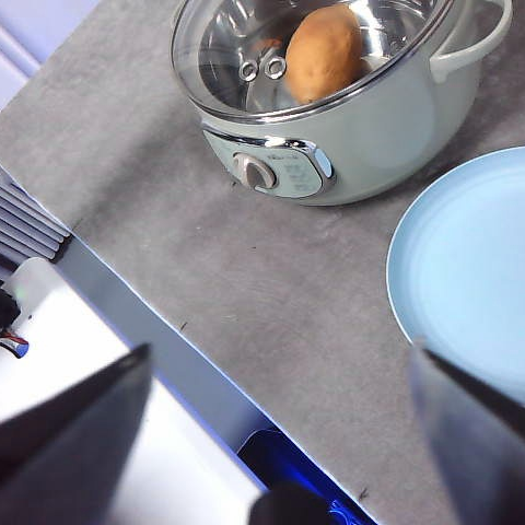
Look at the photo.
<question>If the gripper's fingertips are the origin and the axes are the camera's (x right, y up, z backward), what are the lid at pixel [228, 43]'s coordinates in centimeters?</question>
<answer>[-5.1, 23.0, -32.9]</answer>
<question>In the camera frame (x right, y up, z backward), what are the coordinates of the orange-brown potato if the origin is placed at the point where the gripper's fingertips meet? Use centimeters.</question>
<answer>[3.4, 19.4, -27.0]</answer>
